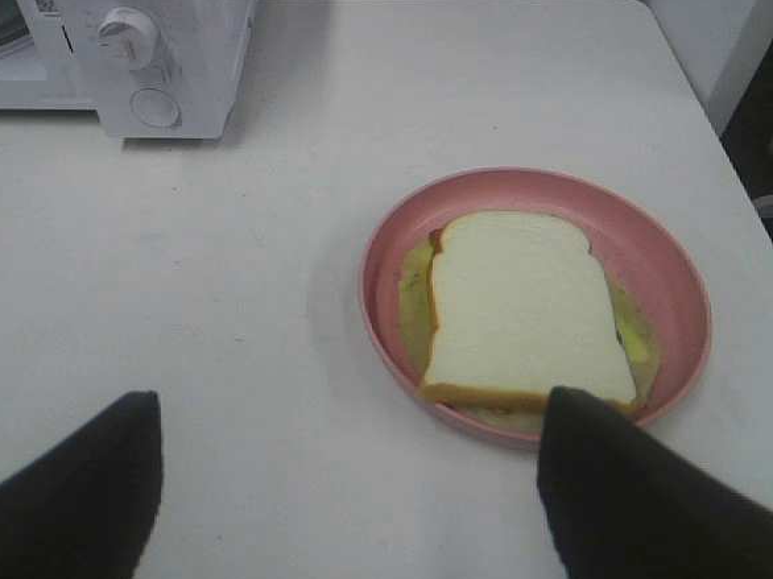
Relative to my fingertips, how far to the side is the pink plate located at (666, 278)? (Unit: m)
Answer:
0.21 meters right
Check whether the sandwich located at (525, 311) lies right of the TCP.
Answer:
yes
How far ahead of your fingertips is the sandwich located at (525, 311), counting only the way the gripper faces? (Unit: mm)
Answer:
230 millimeters
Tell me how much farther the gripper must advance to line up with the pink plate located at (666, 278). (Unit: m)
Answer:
0.28 meters
